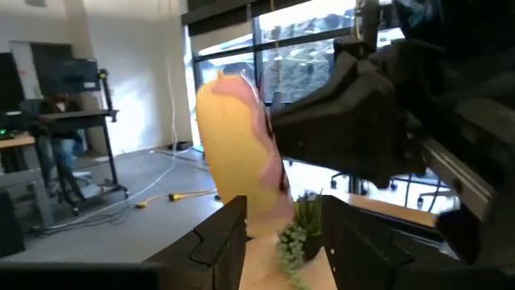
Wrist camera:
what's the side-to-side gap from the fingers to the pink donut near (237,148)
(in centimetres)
2.0 cm to the left

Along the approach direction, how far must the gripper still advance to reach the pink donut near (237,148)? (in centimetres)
roughly 1.6 cm

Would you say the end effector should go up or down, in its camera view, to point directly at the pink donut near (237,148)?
up

